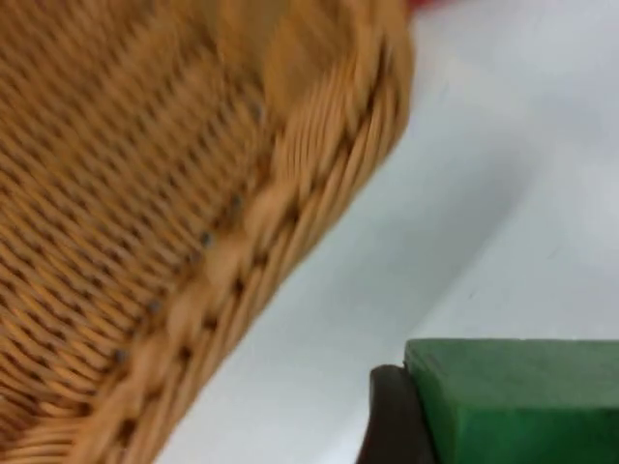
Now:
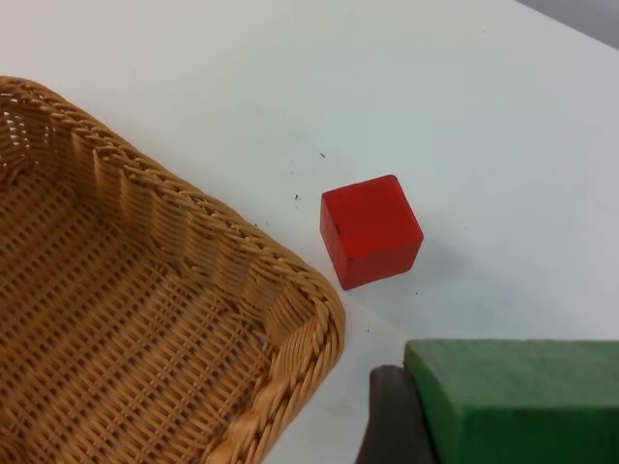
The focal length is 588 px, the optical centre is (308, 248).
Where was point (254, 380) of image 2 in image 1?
[246, 179]
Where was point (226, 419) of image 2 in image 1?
[203, 241]
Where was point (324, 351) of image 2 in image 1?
[368, 127]
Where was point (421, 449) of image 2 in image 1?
on the gripper
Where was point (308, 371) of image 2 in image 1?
[333, 169]
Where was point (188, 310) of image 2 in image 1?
[129, 52]
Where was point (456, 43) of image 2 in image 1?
out of view
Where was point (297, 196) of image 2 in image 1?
out of view
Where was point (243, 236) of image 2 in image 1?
out of view
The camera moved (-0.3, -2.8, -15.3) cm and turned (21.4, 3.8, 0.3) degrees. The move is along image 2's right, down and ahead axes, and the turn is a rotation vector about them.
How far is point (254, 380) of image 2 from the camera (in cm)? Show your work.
Match in image 1: (246, 179)
Lens distortion: small
Corrected for the turn = (246, 179) rotated by (-21.4, -3.8, -0.3) degrees = (204, 403)
Shift in x = 204 - 254 = -50 px
Pixels from centre = 204 - 308 = -104 px
Depth = (focal length * move right - pixels from centre * move ahead) / shift = (588 * (-0.3) - (-104) * (-15.3)) / (-50) = (-176.4 - 1591.2) / (-50) = -1767.6 / (-50) = 35.4 cm
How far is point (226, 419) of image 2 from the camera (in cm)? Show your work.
Match in image 1: (203, 241)
Lens distortion: small
Corrected for the turn = (203, 241) rotated by (-21.4, -3.8, -0.3) degrees = (153, 473)
Shift in x = 153 - 226 = -73 px
Pixels from centre = 153 - 308 = -155 px
Depth = (focal length * move right - pixels from centre * move ahead) / shift = (588 * (-0.3) - (-155) * (-15.3)) / (-73) = (-176.4 - 2371.5) / (-73) = -2547.9 / (-73) = 34.9 cm
